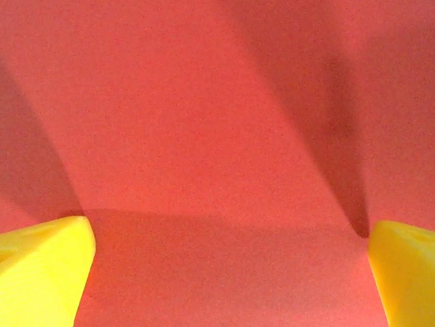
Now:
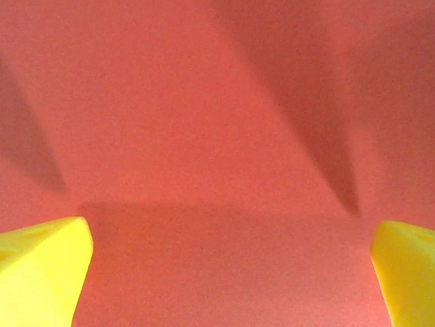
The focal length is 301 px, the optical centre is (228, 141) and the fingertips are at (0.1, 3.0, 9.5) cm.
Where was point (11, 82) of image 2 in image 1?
[12, 85]
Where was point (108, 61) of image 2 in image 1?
[116, 71]
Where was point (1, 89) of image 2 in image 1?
[2, 93]
